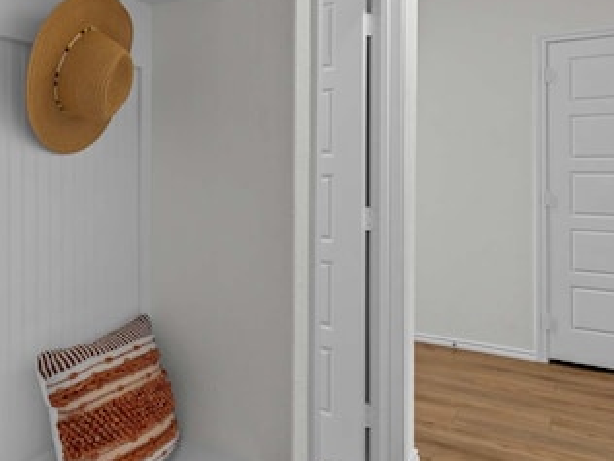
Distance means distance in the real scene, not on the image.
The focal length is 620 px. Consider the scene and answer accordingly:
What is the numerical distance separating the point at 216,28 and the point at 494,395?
2.76 m

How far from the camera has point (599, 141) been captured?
4003 mm

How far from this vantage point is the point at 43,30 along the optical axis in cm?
116

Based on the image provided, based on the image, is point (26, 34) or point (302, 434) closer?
point (26, 34)

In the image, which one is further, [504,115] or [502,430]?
[504,115]

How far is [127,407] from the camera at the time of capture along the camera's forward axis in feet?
4.70

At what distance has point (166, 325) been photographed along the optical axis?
66.7 inches

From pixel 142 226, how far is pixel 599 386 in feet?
10.3

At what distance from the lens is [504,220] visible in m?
4.26

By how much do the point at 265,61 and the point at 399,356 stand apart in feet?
4.66

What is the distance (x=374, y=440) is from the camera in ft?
8.48

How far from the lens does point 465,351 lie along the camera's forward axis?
4.42 meters

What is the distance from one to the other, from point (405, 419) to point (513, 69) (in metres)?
2.52

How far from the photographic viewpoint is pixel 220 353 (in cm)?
164

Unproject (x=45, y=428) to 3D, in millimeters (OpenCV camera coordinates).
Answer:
(-598, 452, 1382)

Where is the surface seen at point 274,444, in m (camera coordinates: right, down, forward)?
(-0.09, 0.52, 1.60)

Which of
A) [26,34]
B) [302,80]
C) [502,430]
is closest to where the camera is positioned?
[26,34]

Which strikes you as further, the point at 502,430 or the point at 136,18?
the point at 502,430

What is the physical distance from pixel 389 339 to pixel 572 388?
70.8 inches

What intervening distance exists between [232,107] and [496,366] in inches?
122

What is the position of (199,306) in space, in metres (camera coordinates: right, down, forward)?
(-0.29, 0.20, 1.65)

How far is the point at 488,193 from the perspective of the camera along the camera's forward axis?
4.27 m

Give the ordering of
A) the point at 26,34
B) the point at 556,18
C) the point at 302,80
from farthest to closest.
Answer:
the point at 556,18 > the point at 302,80 > the point at 26,34
